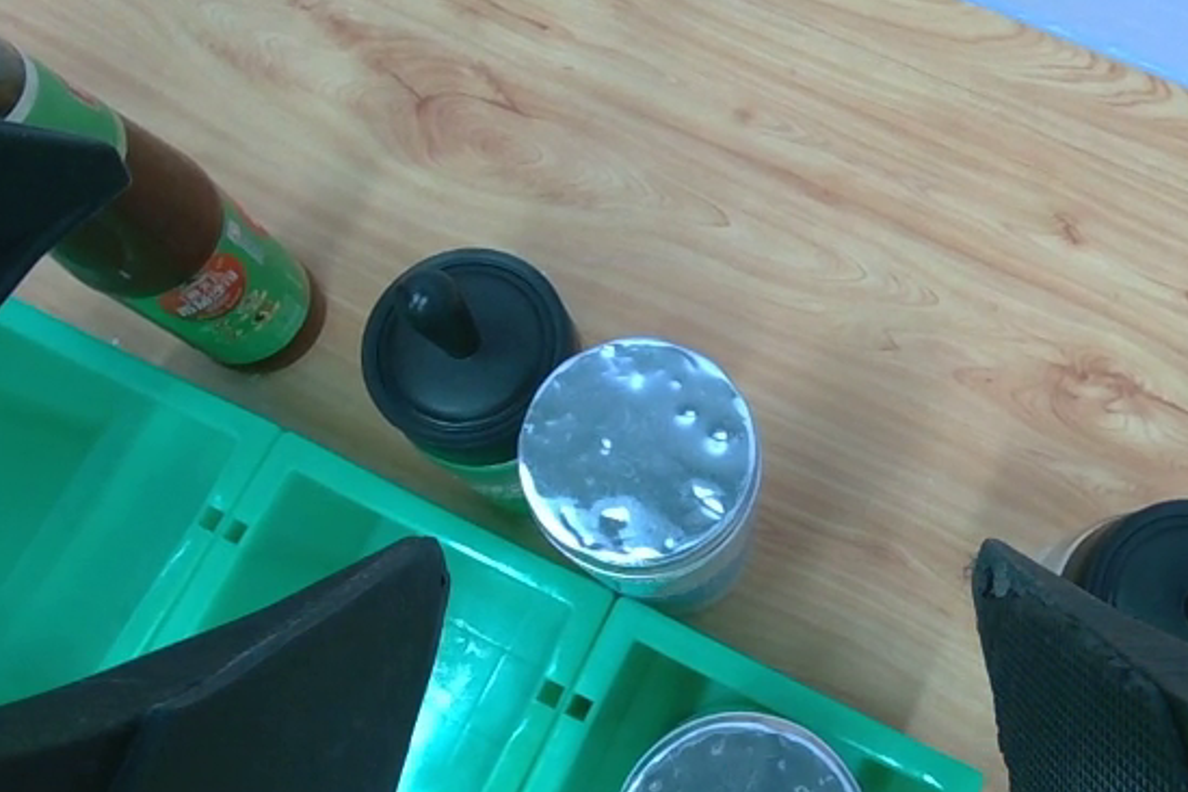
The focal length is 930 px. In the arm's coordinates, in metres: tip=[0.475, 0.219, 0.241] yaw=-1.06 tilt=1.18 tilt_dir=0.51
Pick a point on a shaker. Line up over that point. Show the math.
Shaker: pixel (466, 336)
Going straight down, the gripper lands at: (717, 643)
Gap right in the image ≈ -0.069 m
Gap up in the image ≈ 0.079 m
Image right, in the arm's axes = (cos(yaw), sin(yaw)) = (cos(-1.06), sin(-1.06)) = (0.489, -0.872)
Image up, in the arm's axes = (-sin(yaw), cos(yaw)) = (0.872, 0.489)
Move = gap right · image right + gap up · image up = -0.069 · (0.489, -0.872) + 0.079 · (0.872, 0.489) = (0.035, 0.099) m
Goal = tip + move = (0.475, 0.219) + (0.035, 0.099) = (0.510, 0.318) m
Distance to move = √(0.035² + 0.099²) = 0.105 m
Lined up before moving (within 0.02 m)? 0.105 ≥ 0.02, so no
